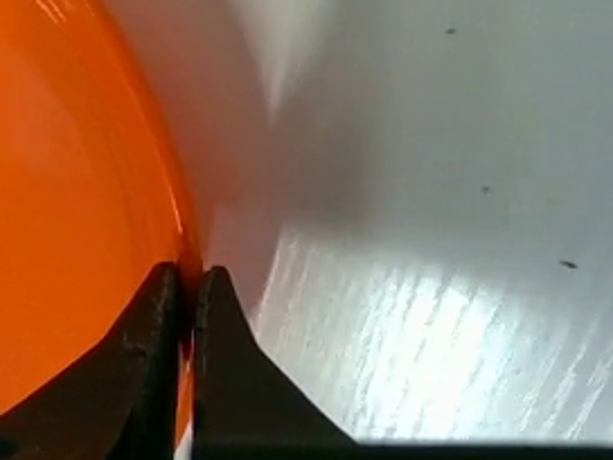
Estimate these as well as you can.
What's the distance to the surface at (x=158, y=172) from the camera position? Roughly is fine.

Around 0.15 m

How far from the surface at (x=386, y=55) is the surface at (x=158, y=172)? Roughly is fine.

Around 0.04 m

is the surface at (x=429, y=276) nearer to camera compared to the surface at (x=138, y=368)
Reply YES or NO.

NO

